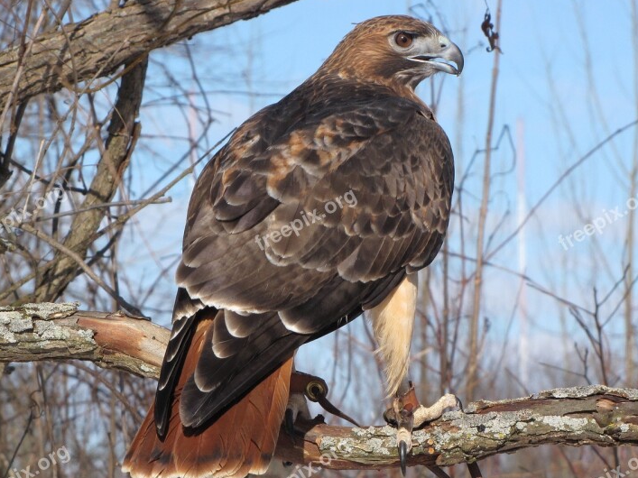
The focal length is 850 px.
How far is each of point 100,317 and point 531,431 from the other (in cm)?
179

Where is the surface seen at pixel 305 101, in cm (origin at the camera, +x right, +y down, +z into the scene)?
(-7, -74, 460)

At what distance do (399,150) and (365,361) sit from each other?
2.72 meters

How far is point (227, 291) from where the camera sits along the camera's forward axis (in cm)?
331

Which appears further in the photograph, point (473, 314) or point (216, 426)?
point (473, 314)

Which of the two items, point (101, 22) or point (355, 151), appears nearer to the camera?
point (355, 151)

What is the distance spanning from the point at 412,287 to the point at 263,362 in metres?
1.11

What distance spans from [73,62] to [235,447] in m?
2.14

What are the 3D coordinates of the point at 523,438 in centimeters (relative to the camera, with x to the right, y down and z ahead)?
(79, 77, 325)

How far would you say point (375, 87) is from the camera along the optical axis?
4831 mm

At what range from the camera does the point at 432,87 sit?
16.4ft

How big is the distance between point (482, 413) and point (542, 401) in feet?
0.78

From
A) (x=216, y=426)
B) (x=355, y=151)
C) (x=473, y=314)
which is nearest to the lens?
(x=216, y=426)

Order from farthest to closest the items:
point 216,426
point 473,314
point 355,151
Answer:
point 473,314
point 355,151
point 216,426

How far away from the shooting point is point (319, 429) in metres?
3.49

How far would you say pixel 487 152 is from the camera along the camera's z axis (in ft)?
15.3

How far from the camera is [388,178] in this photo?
13.0ft

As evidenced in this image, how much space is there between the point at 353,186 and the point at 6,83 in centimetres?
192

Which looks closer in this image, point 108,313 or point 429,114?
point 108,313

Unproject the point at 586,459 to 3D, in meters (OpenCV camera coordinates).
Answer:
(2.79, 2.30, 8.81)

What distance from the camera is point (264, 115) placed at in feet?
14.2

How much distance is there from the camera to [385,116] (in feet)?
13.8

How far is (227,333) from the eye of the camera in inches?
126
